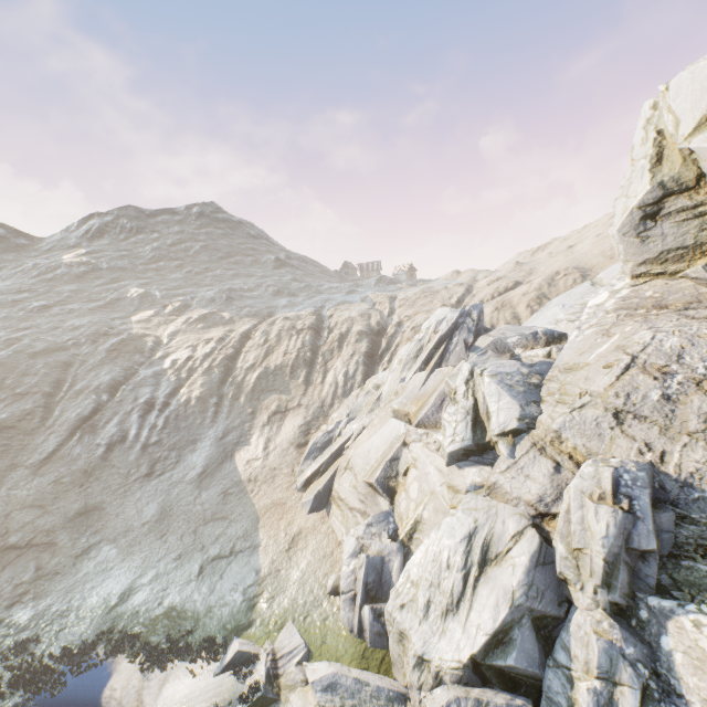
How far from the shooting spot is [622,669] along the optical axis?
8.57 metres

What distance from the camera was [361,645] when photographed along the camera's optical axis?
13.8 meters

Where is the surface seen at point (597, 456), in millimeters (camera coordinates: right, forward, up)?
(8387, 12172, -3556)

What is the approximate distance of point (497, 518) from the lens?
13227mm

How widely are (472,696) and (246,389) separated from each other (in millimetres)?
29648

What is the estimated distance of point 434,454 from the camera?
17891mm

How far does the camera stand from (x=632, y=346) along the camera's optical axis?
1345 cm

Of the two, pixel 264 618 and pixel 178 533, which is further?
pixel 178 533

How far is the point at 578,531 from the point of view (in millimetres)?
10414

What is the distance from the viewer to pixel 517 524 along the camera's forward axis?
12.6 metres

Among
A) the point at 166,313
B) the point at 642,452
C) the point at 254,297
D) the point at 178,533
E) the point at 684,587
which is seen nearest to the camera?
the point at 684,587

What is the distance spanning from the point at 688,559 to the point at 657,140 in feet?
53.1

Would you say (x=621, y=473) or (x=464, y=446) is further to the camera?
(x=464, y=446)

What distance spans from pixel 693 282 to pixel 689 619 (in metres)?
11.8

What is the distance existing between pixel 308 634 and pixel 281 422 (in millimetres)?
17584

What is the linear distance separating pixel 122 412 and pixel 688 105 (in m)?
41.2

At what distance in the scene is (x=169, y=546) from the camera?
832 inches

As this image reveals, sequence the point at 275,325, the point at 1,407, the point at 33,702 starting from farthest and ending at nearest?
the point at 275,325 → the point at 1,407 → the point at 33,702

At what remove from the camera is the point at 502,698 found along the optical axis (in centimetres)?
916

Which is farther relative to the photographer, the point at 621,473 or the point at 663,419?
the point at 663,419

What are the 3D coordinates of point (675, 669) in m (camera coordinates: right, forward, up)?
(7.60, 8.34, -7.47)

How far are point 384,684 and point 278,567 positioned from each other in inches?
324

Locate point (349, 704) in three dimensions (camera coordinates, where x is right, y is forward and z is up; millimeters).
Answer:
(-126, 11516, -11426)
